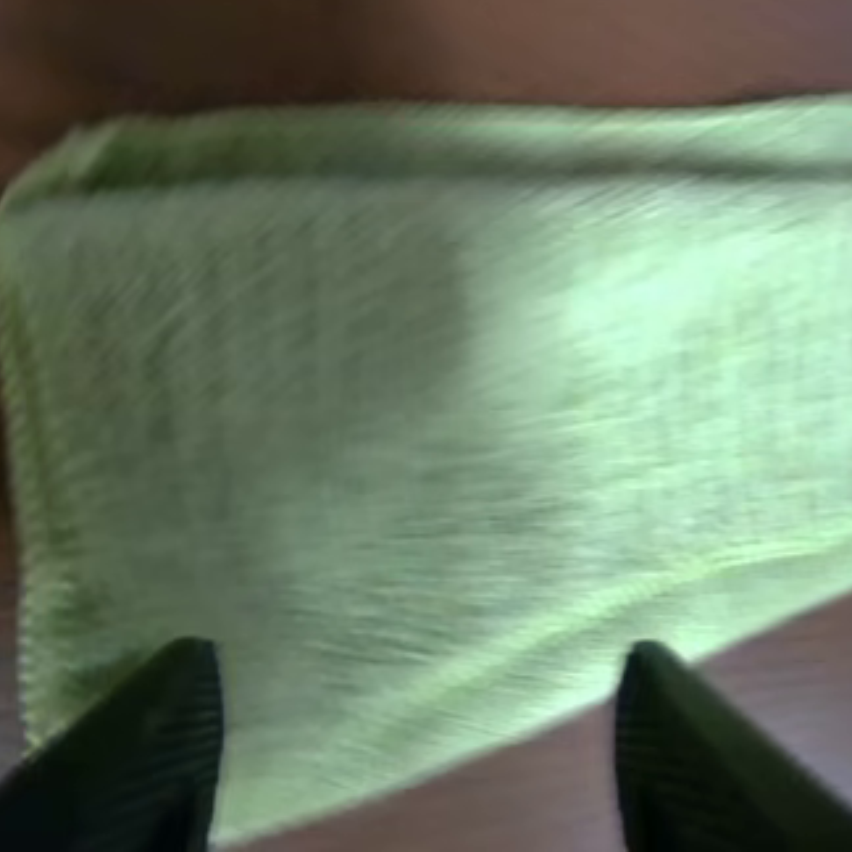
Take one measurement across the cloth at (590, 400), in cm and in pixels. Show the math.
Actual size ≈ 12.3 cm
Edge pixels: (572, 111), (609, 691)
Size in pixels = √((609 − 572)² + (691 − 111)²) = 581 px
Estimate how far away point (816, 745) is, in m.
0.228
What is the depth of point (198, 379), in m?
0.137
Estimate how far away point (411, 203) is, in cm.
15.7
